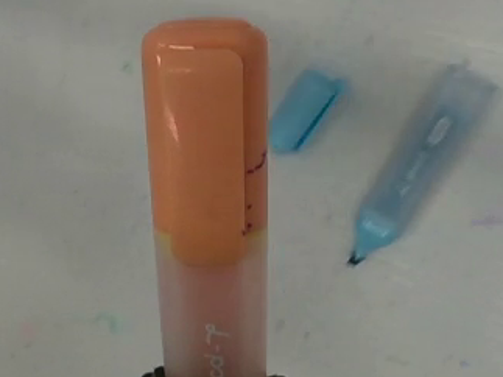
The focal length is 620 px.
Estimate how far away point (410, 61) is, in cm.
27.7
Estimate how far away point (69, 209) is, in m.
0.360
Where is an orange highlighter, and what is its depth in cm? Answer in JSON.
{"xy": [204, 64], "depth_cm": 10.4}
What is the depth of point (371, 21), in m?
0.278
